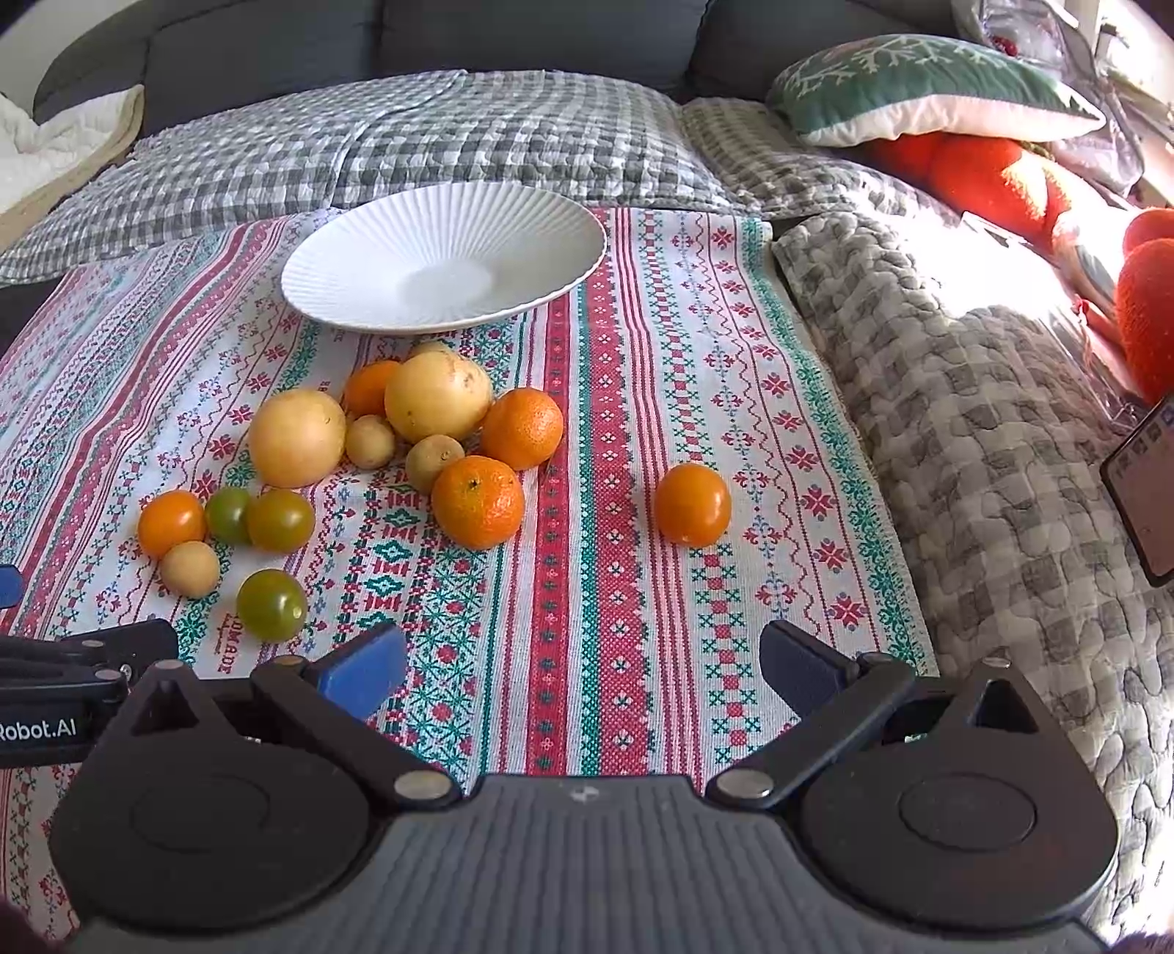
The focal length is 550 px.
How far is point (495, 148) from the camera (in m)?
0.42
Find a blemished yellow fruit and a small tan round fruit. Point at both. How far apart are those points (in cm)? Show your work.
Blemished yellow fruit: at (438, 392), depth ≈ 23.3 cm
Small tan round fruit: at (434, 452), depth ≈ 22.8 cm
Offset in the image plane ≈ 2.7 cm
Depth offset = 23.3 - 22.8 = 0.5 cm
Distance = √(offset in the image plane² + depth offset²) = √(2.7² + 0.5²) = 2.7 cm
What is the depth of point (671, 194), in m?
0.40
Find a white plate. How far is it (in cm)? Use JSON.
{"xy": [458, 253], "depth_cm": 36.3}
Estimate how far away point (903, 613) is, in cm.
20.8
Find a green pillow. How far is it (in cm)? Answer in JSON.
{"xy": [882, 87], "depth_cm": 36.0}
